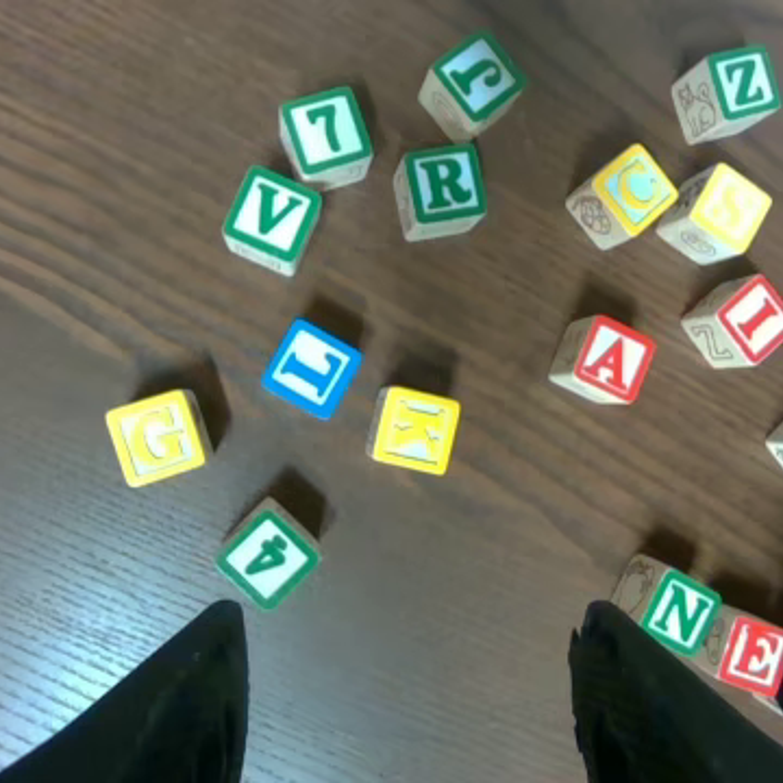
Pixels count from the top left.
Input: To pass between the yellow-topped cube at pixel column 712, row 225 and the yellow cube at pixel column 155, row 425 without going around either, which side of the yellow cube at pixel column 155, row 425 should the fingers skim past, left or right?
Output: right
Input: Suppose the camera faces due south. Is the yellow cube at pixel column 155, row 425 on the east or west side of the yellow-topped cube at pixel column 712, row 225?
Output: east
